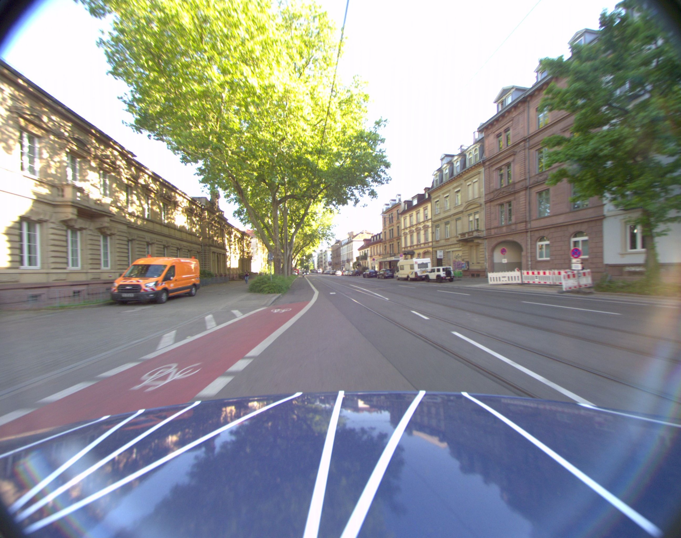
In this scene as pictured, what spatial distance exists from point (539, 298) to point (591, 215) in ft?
34.6

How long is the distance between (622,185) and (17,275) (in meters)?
27.6

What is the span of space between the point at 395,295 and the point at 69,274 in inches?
713

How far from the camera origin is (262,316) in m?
9.13

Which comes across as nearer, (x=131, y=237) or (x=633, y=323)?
(x=633, y=323)

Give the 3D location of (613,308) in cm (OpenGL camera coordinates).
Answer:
(1023, -137, -901)

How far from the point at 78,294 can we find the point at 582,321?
23061mm

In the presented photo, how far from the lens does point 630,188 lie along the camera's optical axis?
10091mm

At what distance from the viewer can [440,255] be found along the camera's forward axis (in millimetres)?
33570

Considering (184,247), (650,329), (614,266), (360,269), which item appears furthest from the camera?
(360,269)

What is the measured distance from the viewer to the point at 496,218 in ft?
80.8

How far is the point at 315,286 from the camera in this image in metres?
24.5

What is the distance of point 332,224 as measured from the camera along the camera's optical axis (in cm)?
5639

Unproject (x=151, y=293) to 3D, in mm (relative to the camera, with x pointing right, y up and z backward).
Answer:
(-8989, -1009, -11326)

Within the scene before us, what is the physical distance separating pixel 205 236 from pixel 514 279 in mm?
34226

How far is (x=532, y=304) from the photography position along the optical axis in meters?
10.1

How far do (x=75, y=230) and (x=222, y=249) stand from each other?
920 inches

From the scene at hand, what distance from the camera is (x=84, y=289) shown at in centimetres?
1372

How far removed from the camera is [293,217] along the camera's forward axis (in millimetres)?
34618

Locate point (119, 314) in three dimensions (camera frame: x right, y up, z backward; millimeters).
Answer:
(-9234, -1779, -9946)

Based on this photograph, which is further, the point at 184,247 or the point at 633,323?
the point at 184,247

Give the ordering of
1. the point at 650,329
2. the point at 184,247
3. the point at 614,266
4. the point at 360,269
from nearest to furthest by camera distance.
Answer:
1. the point at 650,329
2. the point at 614,266
3. the point at 184,247
4. the point at 360,269
